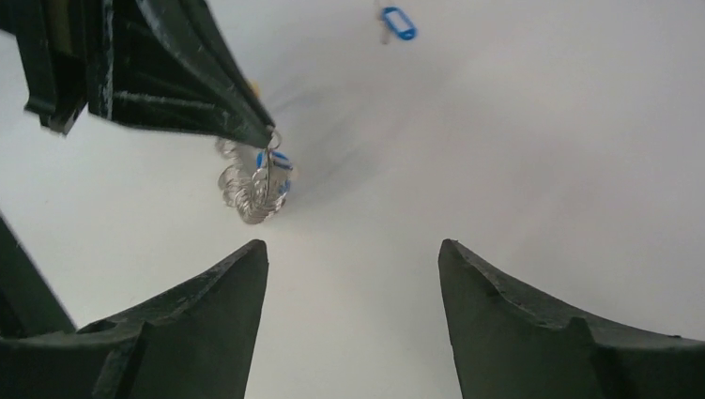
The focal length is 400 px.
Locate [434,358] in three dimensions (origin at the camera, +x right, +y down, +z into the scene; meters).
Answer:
(0.059, 0.114, 0.289)

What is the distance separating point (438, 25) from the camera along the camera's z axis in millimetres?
433

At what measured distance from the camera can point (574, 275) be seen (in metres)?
0.318

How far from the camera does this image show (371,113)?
381 millimetres

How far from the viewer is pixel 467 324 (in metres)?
0.112

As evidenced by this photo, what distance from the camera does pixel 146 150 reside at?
358 millimetres

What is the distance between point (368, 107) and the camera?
1.258 feet

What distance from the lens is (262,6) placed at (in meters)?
0.439

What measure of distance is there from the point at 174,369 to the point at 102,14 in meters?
0.141

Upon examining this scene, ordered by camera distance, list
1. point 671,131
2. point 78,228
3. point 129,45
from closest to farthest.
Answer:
point 129,45, point 78,228, point 671,131

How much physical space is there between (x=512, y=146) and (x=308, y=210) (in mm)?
195

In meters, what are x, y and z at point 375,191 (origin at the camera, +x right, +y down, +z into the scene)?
(0.019, -0.007, 0.346)

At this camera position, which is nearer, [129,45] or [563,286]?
[129,45]

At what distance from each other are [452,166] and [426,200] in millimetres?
42

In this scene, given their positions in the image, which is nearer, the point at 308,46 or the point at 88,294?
the point at 88,294

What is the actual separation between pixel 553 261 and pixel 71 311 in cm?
37.2

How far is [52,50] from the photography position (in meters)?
0.155
